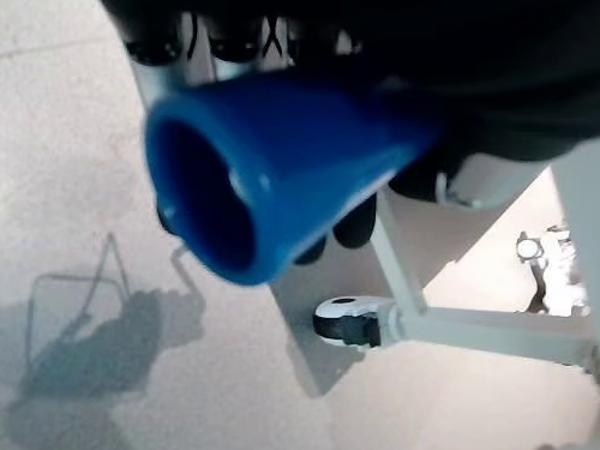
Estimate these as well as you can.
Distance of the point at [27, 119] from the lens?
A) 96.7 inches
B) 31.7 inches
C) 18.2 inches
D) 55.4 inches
C) 18.2 inches
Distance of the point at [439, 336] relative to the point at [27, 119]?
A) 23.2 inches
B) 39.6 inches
A) 23.2 inches
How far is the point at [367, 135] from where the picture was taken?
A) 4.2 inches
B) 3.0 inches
B) 3.0 inches
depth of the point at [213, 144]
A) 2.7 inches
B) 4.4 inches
A) 2.7 inches
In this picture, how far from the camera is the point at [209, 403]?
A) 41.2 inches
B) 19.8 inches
B) 19.8 inches
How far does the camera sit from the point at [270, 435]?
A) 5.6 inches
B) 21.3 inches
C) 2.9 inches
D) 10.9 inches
B) 21.3 inches
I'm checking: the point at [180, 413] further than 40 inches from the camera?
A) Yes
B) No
B) No
